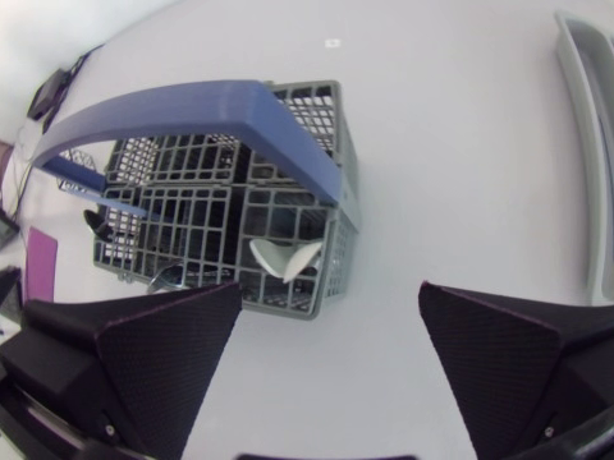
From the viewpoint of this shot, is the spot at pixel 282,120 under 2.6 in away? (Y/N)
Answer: N.
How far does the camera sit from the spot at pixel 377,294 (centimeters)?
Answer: About 25.5 cm.
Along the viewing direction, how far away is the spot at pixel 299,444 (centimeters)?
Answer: About 25.0 cm.
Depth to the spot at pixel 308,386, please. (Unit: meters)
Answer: About 0.258 m.
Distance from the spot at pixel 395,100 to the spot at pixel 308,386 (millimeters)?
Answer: About 310 mm.
